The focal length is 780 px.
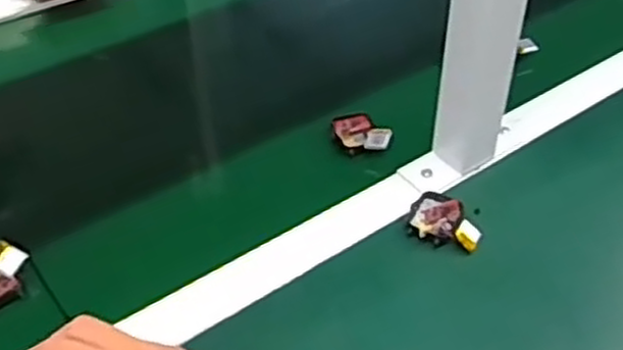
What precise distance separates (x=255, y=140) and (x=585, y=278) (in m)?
0.589

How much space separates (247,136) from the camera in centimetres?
105.5

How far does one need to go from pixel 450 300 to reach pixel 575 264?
4.00 inches

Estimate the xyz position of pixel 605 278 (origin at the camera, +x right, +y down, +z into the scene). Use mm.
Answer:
(215, 76, 548)

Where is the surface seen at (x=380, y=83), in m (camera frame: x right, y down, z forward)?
(0.087, -0.114, 0.966)

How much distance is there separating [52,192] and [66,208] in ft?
0.107

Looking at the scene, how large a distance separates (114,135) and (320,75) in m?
0.415

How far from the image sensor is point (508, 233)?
1.898 ft

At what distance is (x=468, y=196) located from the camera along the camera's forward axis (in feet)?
1.999

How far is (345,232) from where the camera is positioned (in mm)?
604

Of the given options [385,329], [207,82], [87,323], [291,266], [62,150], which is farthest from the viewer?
[62,150]

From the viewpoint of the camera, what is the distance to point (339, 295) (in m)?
0.554

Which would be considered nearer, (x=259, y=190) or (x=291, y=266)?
(x=291, y=266)

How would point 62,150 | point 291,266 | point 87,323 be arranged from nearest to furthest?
point 87,323 → point 291,266 → point 62,150

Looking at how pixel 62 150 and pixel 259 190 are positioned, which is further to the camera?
pixel 62 150

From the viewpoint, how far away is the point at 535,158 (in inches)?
25.54

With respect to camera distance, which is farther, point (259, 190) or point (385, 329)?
point (259, 190)

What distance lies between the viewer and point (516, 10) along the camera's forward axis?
1.771 ft

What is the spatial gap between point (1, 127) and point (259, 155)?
15.66 inches

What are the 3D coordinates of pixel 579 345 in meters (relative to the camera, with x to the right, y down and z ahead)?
(0.182, 0.116, 0.510)

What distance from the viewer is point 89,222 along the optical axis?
4.117 feet

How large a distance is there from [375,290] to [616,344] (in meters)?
0.171

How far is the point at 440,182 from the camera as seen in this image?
0.632m
